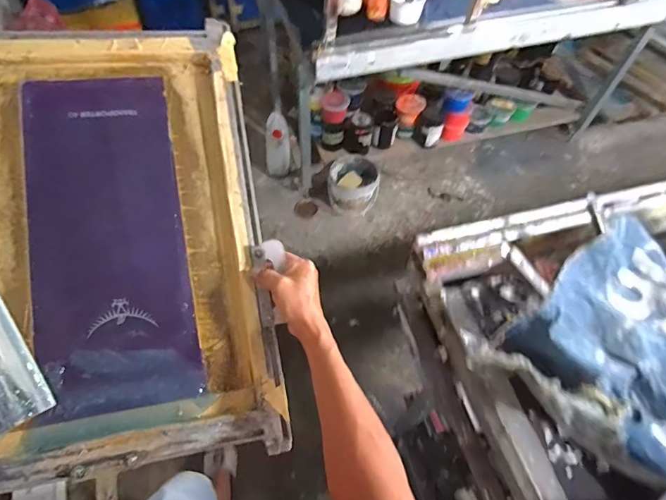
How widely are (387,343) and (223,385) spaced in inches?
40.95

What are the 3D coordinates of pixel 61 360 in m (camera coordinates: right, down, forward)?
(-0.348, 0.141, 0.495)

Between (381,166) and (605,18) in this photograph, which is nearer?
(605,18)

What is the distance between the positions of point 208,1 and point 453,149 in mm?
1679

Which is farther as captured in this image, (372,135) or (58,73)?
(372,135)

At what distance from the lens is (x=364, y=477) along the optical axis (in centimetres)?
41.9

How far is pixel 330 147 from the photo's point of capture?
1.843 metres

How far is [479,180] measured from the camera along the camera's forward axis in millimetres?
1955

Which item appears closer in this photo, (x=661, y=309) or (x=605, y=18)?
(x=661, y=309)

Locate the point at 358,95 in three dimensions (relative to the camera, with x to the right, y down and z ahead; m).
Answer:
(0.098, -0.645, 1.797)

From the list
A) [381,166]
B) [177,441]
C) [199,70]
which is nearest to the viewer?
[177,441]

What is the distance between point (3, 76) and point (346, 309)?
125.9cm

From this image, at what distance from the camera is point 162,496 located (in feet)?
2.211

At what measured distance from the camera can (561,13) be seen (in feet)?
4.412

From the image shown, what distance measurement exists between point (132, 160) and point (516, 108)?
1893mm

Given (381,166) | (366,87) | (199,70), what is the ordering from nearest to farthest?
(199,70) → (366,87) → (381,166)

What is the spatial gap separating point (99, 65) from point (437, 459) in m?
1.265

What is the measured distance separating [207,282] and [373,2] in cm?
112.8

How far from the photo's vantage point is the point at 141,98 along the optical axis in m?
0.618

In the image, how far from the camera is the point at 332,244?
181.5 centimetres

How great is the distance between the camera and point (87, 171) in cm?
57.3

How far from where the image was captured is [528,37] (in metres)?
1.346

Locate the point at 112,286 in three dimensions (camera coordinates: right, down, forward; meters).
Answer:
(-0.305, 0.051, 0.544)
